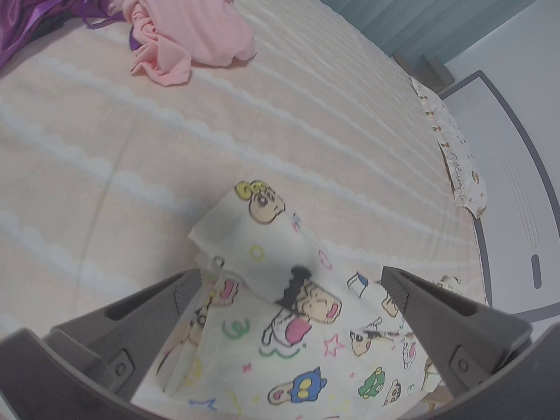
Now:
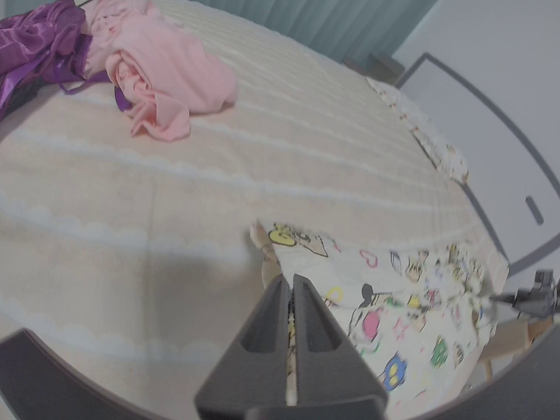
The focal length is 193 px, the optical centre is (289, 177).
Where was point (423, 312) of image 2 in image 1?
[369, 337]
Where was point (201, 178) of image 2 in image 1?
[182, 127]
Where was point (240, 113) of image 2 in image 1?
[251, 74]
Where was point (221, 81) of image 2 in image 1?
[234, 37]
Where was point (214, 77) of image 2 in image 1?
[227, 31]
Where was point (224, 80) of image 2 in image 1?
[238, 36]
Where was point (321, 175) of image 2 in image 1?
[315, 158]
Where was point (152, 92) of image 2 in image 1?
[157, 35]
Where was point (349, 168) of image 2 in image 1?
[352, 160]
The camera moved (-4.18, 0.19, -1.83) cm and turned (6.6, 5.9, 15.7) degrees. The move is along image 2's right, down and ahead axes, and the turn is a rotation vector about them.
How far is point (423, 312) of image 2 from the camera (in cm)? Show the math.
In image 1: (369, 337)
Lens distortion: too large to triangulate
Depth by eye ≈ 17.6 cm
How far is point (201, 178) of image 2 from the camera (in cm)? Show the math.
In image 1: (182, 127)
Lens distortion: too large to triangulate
Depth by eye ≈ 18.0 cm
